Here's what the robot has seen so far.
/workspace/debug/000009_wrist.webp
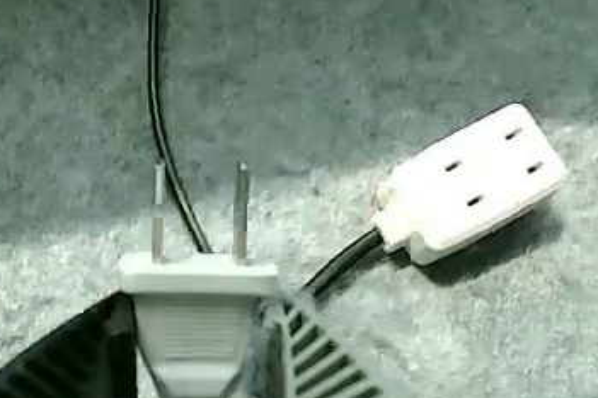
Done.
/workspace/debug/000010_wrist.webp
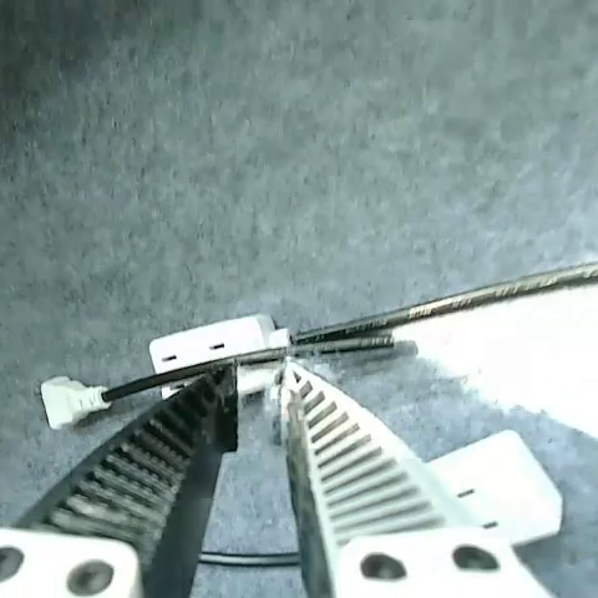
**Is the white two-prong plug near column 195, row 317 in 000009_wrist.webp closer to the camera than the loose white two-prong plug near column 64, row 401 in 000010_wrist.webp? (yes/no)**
Yes

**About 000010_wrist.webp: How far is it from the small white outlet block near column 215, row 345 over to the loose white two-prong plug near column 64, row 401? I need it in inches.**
~3.3 in

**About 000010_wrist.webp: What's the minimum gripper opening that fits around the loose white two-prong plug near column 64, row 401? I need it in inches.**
~0.8 in

